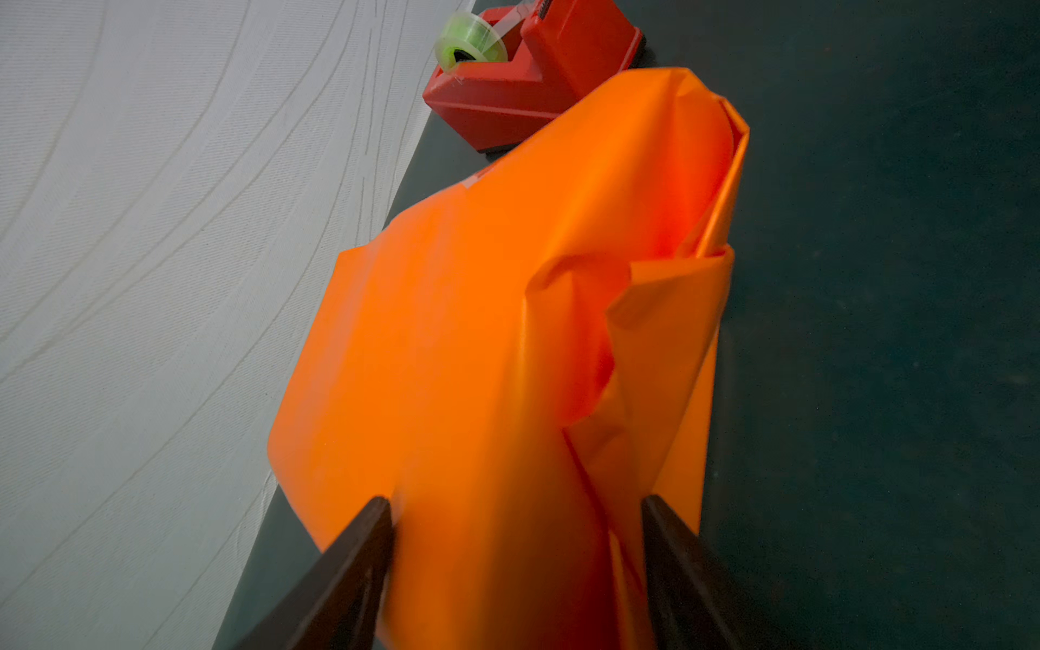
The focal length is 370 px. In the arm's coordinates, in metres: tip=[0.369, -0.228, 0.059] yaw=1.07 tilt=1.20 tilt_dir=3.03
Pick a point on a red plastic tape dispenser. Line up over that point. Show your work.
Red plastic tape dispenser: pixel (562, 61)
Going straight down, the gripper lands at: (508, 525)
Offset right in the picture ≈ 0.030 m
Offset up in the picture ≈ 0.202 m
Picture right, in the arm's axes = (cos(yaw), sin(yaw)) = (cos(1.07), sin(1.07)) = (0.480, 0.877)
Picture up, in the arm's axes = (-sin(yaw), cos(yaw)) = (-0.877, 0.480)
Move = offset right * picture right + offset up * picture up = 0.030 * (0.480, 0.877) + 0.202 * (-0.877, 0.480) = (-0.163, 0.123) m
Goal = tip + move = (0.369, -0.228) + (-0.163, 0.123) = (0.206, -0.105) m
Distance to move = sqrt((-0.163)^2 + 0.123^2) = 0.204 m
Lined up already (within 0.02 m)? 0.204 >= 0.02, so no
